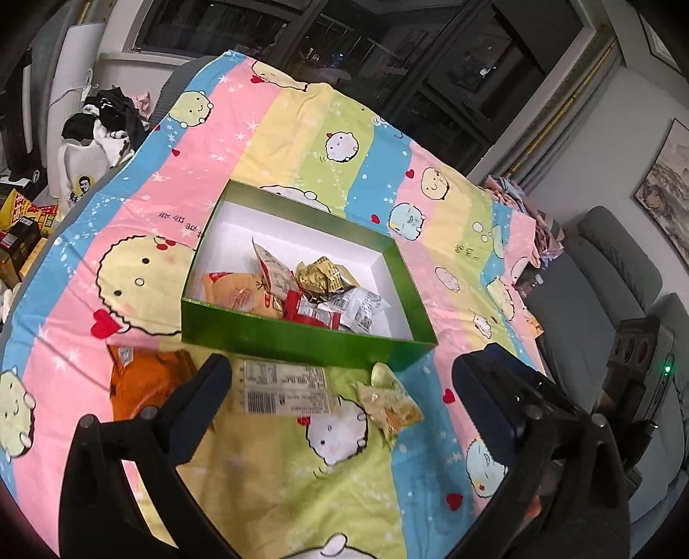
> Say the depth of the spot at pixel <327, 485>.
18.7 centimetres
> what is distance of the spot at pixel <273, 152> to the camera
46.1 centimetres
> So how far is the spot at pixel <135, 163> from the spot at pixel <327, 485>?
49.8 centimetres
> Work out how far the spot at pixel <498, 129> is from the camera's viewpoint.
118.5 centimetres
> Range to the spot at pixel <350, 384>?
28.6 centimetres
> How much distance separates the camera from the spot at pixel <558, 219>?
112.6 centimetres
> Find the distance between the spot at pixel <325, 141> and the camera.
50.3 centimetres
